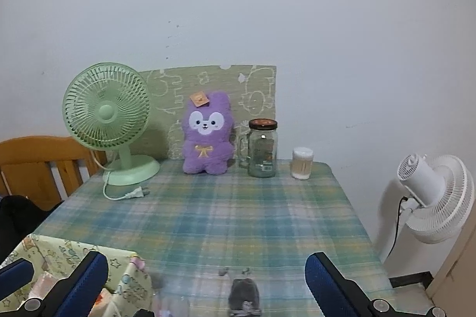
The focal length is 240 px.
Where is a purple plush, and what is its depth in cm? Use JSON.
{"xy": [206, 126], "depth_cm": 60.6}
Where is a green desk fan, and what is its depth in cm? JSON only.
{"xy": [107, 98], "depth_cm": 48.4}
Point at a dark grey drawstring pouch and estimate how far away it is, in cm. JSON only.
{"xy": [245, 312], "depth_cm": 24.8}
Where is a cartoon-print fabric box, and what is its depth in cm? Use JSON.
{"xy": [55, 255], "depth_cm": 29.0}
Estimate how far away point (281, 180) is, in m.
0.593
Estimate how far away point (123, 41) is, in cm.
59.2
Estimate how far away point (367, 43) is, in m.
0.479
